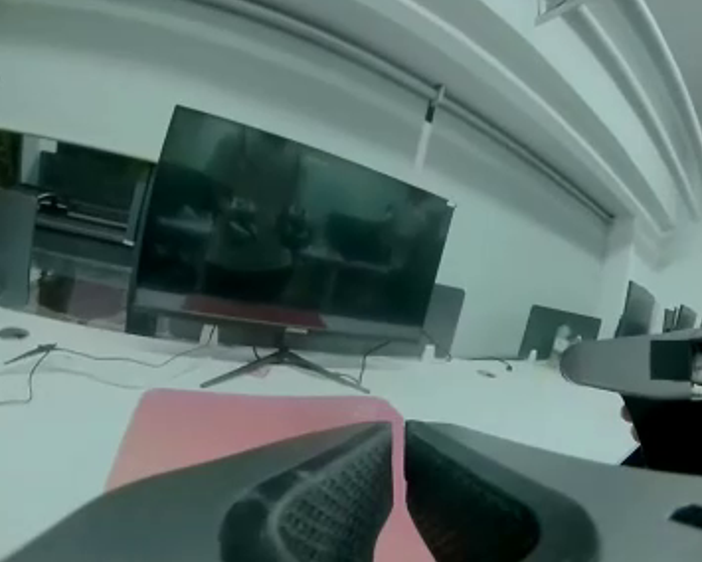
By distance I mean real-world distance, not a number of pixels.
Distance between the point at (285, 248) and the point at (530, 190) please
Answer:
approximately 148.2 cm
What's the depth to the point at (615, 280)?
Answer:
approximately 179.0 cm
Which has more distance from the camera: the point at (530, 190) or the point at (285, 248)?
Answer:
the point at (530, 190)
Of the point at (582, 26) and the point at (220, 418), which lies nearer to the camera?
Answer:
the point at (220, 418)
In this picture, how far from the camera is the point at (568, 293)?
Answer:
approximately 172.3 cm
